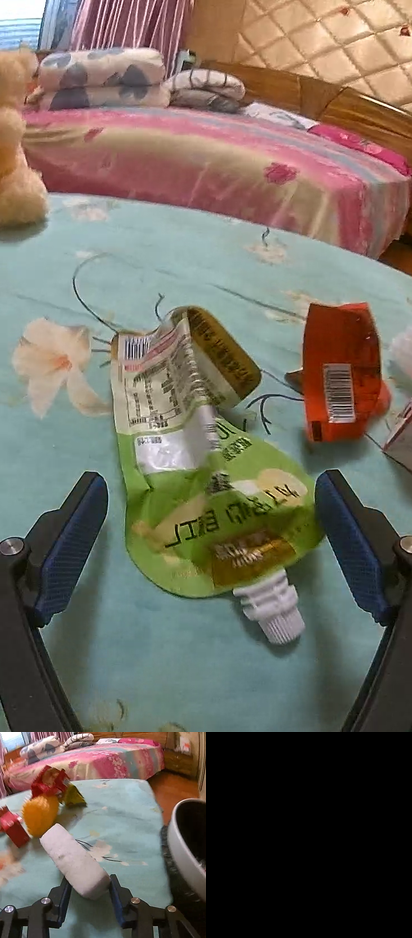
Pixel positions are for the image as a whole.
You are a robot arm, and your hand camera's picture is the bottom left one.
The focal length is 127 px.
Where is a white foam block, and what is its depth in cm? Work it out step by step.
Pixel: (74, 859)
Edge pixels: (62, 873), (88, 851)
Apparent size = sqrt((88 - 62)^2 + (873 - 851)^2) = 34 px
True size ≈ 2.8 cm
Depth = focal length * true size / apparent size = 127 * 2.8 / 34 = 10.5 cm
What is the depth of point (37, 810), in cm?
18.3
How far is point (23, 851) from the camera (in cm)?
20.6
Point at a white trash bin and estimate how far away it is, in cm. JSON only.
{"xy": [188, 851], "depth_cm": 10.2}
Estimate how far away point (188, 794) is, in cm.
109.4
